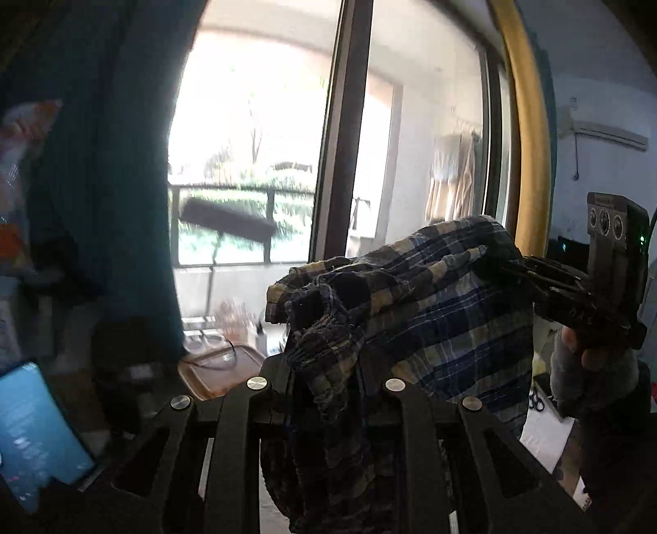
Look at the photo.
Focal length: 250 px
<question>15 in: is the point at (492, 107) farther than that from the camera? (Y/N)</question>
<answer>Y</answer>
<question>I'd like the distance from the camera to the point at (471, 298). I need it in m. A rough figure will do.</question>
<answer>0.15 m</answer>
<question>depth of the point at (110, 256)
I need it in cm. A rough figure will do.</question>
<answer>28 cm</answer>
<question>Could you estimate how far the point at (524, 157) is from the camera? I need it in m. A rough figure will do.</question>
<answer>0.68 m</answer>
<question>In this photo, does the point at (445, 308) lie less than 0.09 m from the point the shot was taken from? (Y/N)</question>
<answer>N</answer>
